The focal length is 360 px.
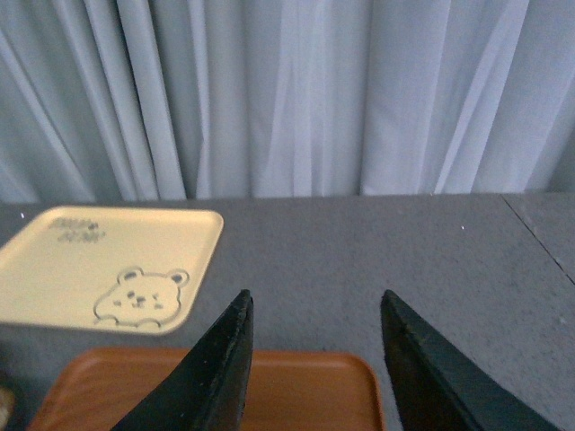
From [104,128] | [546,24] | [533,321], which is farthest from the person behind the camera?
[104,128]

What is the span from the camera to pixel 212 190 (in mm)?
618

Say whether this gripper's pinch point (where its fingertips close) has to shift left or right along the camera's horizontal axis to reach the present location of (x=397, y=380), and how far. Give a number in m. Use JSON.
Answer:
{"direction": "right", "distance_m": 0.019}

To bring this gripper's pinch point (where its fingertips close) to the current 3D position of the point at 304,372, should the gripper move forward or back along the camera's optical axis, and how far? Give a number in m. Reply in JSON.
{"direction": "forward", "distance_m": 0.246}

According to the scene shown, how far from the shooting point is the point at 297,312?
41.0 cm

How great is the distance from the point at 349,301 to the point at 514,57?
1.240 feet

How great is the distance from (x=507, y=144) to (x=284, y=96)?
34.1 cm

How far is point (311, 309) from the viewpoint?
413mm

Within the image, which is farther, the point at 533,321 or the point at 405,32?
the point at 405,32

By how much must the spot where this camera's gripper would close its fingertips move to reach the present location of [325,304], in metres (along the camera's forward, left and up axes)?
(0.317, -0.036, -0.077)

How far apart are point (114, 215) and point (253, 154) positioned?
9.78 inches

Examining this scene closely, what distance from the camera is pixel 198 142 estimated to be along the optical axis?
0.561 metres

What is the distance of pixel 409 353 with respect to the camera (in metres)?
0.079

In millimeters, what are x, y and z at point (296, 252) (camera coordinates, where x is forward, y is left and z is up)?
(495, -13, -46)

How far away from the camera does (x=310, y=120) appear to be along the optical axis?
52.5cm

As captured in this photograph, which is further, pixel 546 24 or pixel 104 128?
pixel 104 128

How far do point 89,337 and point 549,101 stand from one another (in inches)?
25.68

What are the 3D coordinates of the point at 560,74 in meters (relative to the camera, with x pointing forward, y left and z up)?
(0.459, -0.353, 0.189)

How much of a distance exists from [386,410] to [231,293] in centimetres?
21.5

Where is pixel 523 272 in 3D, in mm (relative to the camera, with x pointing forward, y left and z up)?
(447, -297, -67)

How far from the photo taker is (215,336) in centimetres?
7.8

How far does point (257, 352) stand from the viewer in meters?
0.357

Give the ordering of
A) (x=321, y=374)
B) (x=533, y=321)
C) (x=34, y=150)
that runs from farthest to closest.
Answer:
(x=34, y=150)
(x=533, y=321)
(x=321, y=374)

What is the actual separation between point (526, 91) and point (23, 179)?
80.4cm

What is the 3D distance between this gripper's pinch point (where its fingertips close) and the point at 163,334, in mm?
341

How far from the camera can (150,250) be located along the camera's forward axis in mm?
509

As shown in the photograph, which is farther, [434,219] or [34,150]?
[34,150]
